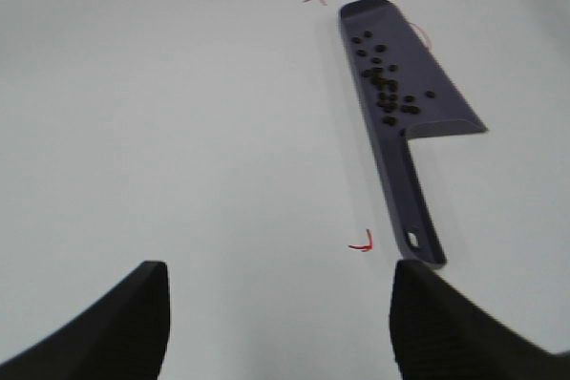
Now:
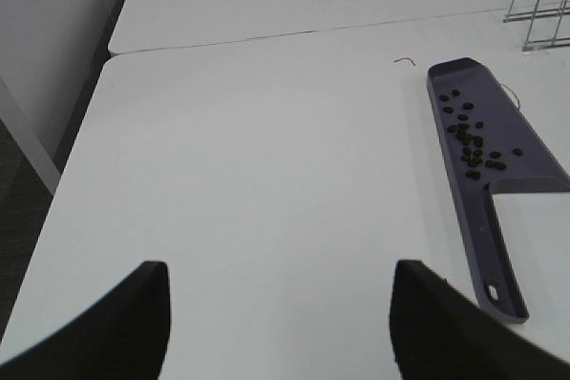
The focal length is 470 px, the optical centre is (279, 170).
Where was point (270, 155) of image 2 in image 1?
[179, 113]
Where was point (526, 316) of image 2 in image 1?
[444, 262]
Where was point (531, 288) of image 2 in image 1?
[447, 231]
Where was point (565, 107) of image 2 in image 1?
[472, 45]
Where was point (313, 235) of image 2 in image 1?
[233, 198]
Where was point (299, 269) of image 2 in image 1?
[221, 236]
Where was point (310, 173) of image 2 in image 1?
[225, 130]
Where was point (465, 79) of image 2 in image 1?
[376, 19]
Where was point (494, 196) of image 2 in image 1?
[409, 141]
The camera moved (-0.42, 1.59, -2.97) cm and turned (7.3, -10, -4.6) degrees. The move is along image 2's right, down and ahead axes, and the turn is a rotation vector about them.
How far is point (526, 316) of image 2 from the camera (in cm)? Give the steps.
Match in image 1: (444, 262)
Lens distortion: small
Without the rotation = (444, 262) rotated by (-7.3, 10, 4.6) degrees = (540, 355)
Parallax in y = 355 - 316 = 39 px
Pixels from centre = 355 - 170 = 185 px
Depth = (focal length × move down - pixels from centre × move ahead) / parallax = (470 × 1.59 - 185 × (-2.97)) / 39 = (747.3 - (-549.45)) / 39 = 1296.75 / 39 = 33.2 cm
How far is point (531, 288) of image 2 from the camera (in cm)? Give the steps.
Match in image 1: (447, 231)
Lens distortion: small
Without the rotation = (447, 231) rotated by (-7.3, 10, 4.6) degrees = (544, 320)
Parallax in y = 320 - 288 = 32 px
Pixels from centre = 320 - 170 = 150 px
Depth = (focal length × move down - pixels from centre × move ahead) / parallax = (470 × 1.59 - 150 × (-2.97)) / 32 = (747.3 - (-445.5)) / 32 = 1192.8 / 32 = 37.3 cm
